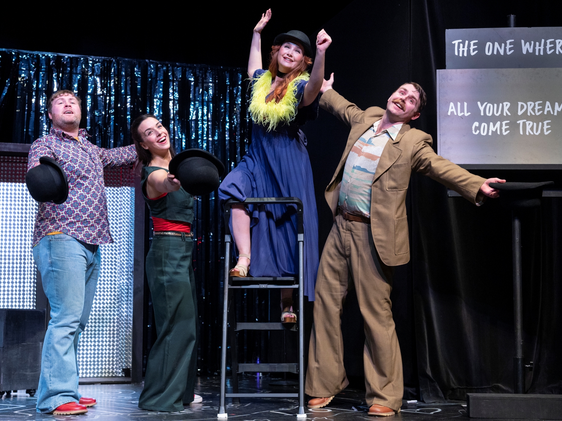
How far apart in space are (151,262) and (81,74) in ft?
7.17

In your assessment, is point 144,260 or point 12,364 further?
point 144,260

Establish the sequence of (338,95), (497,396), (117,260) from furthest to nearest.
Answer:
(117,260) → (338,95) → (497,396)

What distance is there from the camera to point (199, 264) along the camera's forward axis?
4946 mm

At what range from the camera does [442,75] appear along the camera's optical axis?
134 inches

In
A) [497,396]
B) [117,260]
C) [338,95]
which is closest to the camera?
[497,396]

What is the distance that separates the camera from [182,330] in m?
3.24

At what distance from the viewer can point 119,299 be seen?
15.3 feet

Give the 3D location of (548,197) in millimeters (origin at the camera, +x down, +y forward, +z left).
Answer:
(-73, 3562, -1520)

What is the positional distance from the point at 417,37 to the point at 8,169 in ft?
9.89

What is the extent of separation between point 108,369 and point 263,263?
6.40 feet

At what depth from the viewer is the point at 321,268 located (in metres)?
3.41

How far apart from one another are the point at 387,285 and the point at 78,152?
1766 mm

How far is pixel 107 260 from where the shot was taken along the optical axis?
15.3 ft

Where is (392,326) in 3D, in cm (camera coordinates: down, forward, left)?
(60, 323, -58)

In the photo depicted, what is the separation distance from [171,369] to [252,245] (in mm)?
759

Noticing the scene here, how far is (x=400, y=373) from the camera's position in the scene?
3.19 m

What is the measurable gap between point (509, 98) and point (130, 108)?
2.85 meters

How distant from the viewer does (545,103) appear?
3325 millimetres

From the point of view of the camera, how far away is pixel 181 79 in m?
5.05

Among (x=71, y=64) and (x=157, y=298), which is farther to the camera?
(x=71, y=64)

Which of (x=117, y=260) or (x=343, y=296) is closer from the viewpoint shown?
(x=343, y=296)

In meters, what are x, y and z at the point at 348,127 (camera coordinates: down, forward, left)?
(-0.49, 3.66, -0.40)
